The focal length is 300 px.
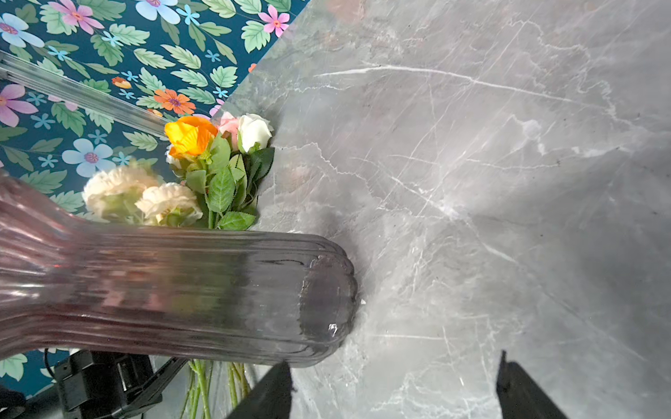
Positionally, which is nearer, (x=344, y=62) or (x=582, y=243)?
(x=582, y=243)

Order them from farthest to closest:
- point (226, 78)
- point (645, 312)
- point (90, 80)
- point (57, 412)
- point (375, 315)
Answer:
point (90, 80) > point (226, 78) > point (57, 412) > point (375, 315) > point (645, 312)

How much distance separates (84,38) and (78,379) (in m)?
0.644

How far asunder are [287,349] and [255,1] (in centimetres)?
57.7

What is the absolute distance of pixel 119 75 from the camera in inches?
30.68

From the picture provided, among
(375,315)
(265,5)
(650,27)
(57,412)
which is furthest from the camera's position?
(265,5)

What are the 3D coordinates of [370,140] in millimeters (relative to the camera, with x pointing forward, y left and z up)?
(299, -38, 65)

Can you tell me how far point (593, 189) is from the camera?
0.138m

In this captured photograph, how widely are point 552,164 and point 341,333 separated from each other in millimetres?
192

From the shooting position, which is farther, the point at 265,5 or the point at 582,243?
the point at 265,5

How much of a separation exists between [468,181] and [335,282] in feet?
0.412

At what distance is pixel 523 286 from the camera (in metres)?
0.155

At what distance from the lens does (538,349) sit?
0.143 meters

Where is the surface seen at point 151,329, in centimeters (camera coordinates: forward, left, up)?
(19.6, 10.1, -6.4)

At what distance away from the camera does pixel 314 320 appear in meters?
0.233

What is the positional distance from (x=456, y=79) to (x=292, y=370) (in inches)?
11.43

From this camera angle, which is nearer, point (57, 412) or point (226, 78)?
point (57, 412)

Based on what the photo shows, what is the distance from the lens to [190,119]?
0.503 metres

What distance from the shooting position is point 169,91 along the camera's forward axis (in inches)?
31.75

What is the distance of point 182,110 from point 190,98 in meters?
0.060

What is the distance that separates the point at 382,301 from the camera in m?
0.235

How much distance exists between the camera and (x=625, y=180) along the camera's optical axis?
12.7cm

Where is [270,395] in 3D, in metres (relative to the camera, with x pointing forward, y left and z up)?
(0.085, 0.016, -0.046)
